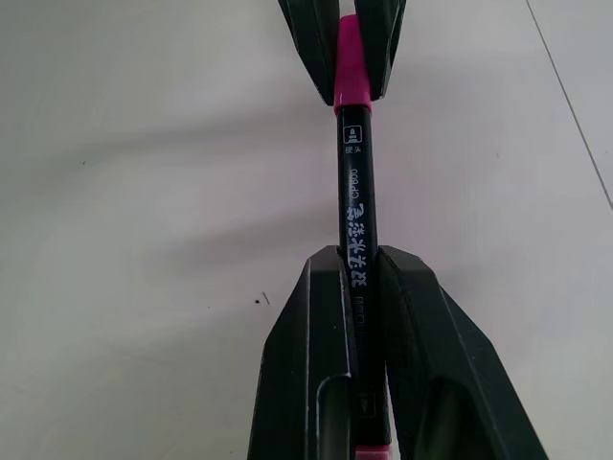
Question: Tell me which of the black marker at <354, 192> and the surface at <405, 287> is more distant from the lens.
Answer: the black marker at <354, 192>

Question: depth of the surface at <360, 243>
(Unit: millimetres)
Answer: I'd say 91 millimetres.

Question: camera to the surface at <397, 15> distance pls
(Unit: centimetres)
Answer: It's 10.5 centimetres away.

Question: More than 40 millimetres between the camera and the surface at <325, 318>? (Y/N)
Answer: Y.

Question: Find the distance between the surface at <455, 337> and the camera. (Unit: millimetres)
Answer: Depth: 61 millimetres.

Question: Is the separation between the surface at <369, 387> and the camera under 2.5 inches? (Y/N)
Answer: N.

